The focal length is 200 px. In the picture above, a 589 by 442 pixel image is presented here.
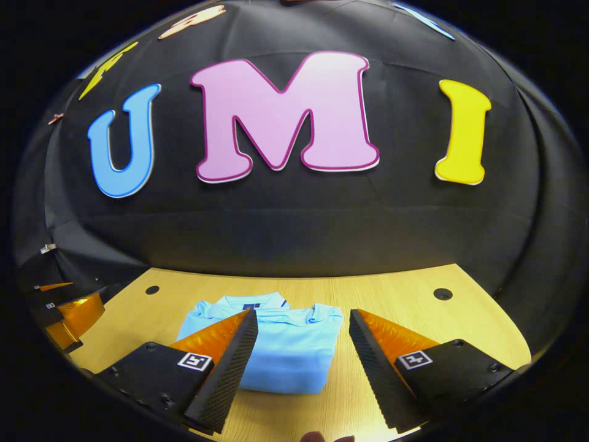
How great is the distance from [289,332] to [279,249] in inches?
8.67

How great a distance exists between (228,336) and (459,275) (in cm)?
60.1

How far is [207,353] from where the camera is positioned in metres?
0.072

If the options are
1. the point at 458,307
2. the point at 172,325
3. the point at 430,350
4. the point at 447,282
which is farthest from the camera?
the point at 447,282

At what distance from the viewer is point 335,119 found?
0.309 meters

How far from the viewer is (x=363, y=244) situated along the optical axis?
0.444 meters

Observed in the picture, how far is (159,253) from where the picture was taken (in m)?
0.519

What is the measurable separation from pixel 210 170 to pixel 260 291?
0.353 m

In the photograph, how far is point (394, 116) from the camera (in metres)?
0.294

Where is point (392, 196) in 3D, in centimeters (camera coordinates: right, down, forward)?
(20.5, -5.9, 37.5)

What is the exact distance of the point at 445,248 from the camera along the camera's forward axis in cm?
42.8

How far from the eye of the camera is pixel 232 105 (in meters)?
0.301

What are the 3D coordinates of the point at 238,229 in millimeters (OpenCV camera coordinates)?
(-128, 21, 442)

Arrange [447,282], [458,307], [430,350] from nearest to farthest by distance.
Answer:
[430,350] → [458,307] → [447,282]

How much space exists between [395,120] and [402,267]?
423 millimetres

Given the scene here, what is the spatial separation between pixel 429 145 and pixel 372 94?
16.5 cm

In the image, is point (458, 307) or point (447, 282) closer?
point (458, 307)

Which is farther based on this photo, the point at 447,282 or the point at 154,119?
the point at 447,282

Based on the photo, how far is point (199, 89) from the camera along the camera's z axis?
28.4 centimetres

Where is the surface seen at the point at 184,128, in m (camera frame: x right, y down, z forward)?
(-0.234, -0.222, 0.325)

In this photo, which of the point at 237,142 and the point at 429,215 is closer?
the point at 237,142

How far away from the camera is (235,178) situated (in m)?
0.369

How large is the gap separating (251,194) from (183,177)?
0.543 feet
